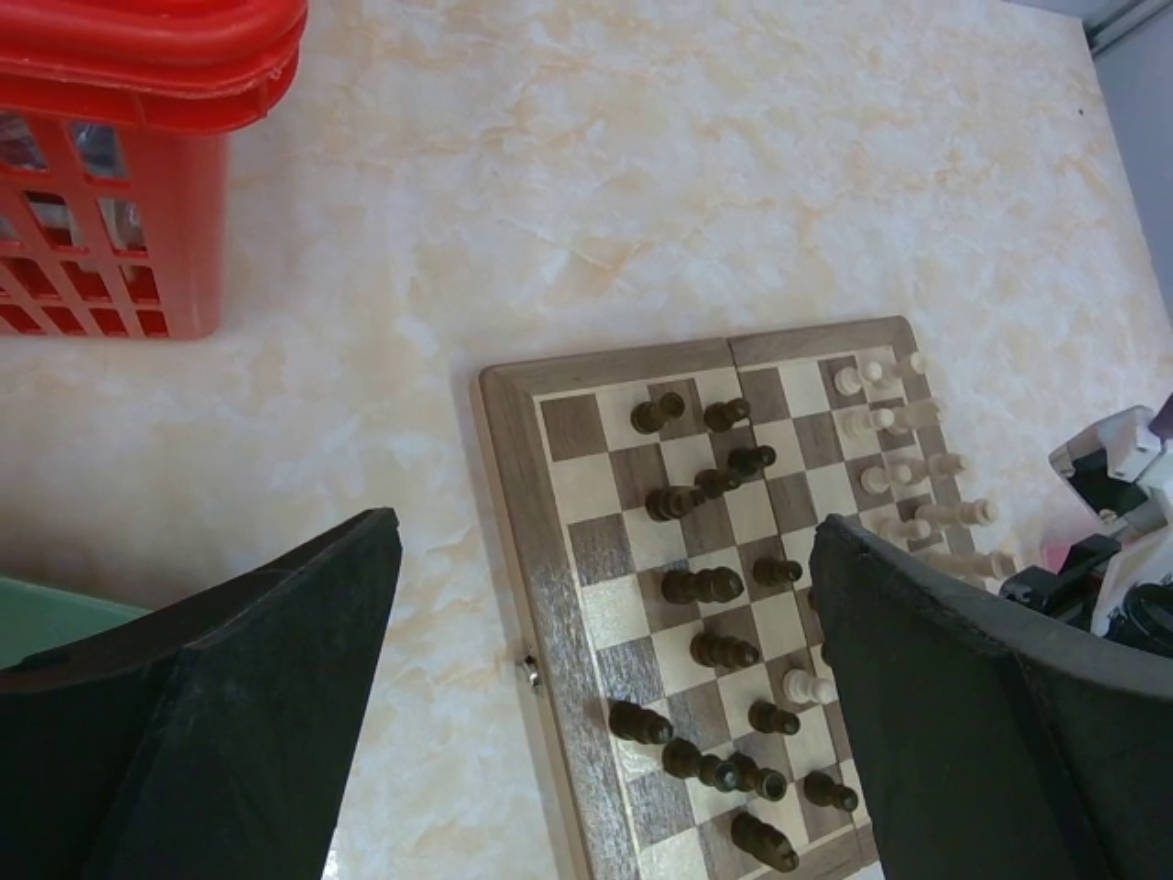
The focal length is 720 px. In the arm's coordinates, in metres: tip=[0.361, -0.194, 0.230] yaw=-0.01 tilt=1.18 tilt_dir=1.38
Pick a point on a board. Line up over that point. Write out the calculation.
Board: pixel (576, 472)
Spot straight below the gripper: (427, 595)
Gap right in the picture ≈ 0.064 m
Gap up in the picture ≈ 0.060 m
Picture right, in the arm's axes = (cos(yaw), sin(yaw)) = (cos(-0.01), sin(-0.01)) = (1.000, -0.010)
Picture up, in the arm's axes = (-sin(yaw), cos(yaw)) = (0.010, 1.000)
Move = gap right × picture right + gap up × picture up = 0.064 × (1.000, -0.010) + 0.060 × (0.010, 1.000) = (0.065, 0.059) m
New position = tip + move = (0.361, -0.194) + (0.065, 0.059) = (0.426, -0.135) m
Length of the move = √(0.065² + 0.059²) = 0.088 m
Lined up before the move (within 0.02 m)? 0.088 ≥ 0.02, so no
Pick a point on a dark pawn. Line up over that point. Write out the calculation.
Dark pawn: pixel (633, 723)
Spot straight below the gripper: (427, 595)
Gap right in the picture ≈ 0.089 m
Gap up in the picture ≈ -0.056 m
Picture right, in the arm's axes = (cos(yaw), sin(yaw)) = (cos(-0.01), sin(-0.01)) = (1.000, -0.010)
Picture up, in the arm's axes = (-sin(yaw), cos(yaw)) = (0.010, 1.000)
Move = gap right × picture right + gap up × picture up = 0.089 × (1.000, -0.010) + (-0.056) × (0.010, 1.000) = (0.088, -0.057) m
New position = tip + move = (0.361, -0.194) + (0.088, -0.057) = (0.449, -0.251) m
Length of the move = √(0.088² + (-0.057)²) = 0.105 m
Lined up before the move (within 0.02 m)? 0.105 ≥ 0.02, so no
